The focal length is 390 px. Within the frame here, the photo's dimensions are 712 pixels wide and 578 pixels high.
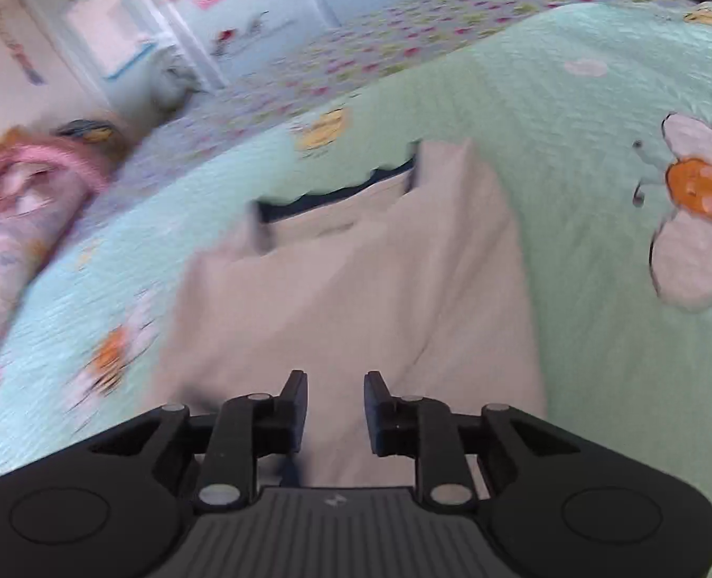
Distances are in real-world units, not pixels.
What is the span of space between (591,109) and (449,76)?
0.190 metres

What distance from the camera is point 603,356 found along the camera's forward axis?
0.153 meters

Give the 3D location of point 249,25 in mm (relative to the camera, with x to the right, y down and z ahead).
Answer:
(-558, -1424, 1727)

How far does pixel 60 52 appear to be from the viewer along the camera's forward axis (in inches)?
63.33

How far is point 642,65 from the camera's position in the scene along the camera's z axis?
259 millimetres

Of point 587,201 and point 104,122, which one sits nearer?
point 587,201

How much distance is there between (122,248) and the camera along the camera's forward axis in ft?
1.807

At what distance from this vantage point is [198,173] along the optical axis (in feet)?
1.893

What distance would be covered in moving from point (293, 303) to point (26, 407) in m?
0.502

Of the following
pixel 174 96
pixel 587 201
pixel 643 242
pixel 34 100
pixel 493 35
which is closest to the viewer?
pixel 643 242

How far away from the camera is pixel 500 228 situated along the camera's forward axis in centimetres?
22.6

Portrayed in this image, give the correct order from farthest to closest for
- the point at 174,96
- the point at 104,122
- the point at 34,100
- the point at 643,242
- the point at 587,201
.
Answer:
the point at 174,96 → the point at 34,100 → the point at 104,122 → the point at 587,201 → the point at 643,242

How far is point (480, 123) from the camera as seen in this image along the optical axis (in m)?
0.312

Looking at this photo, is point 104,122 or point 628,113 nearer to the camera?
point 628,113

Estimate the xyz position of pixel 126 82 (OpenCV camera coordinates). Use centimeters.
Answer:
(-141.1, -129.4, 189.9)

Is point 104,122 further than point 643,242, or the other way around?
point 104,122

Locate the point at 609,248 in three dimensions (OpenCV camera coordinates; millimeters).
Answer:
(140, -22, 184)

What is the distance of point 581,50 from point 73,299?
2.628 ft

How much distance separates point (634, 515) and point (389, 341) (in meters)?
0.161

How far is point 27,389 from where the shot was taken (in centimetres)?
44.2

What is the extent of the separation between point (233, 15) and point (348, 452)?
7.388ft

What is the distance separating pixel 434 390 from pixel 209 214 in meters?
0.374

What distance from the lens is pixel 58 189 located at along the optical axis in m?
1.003
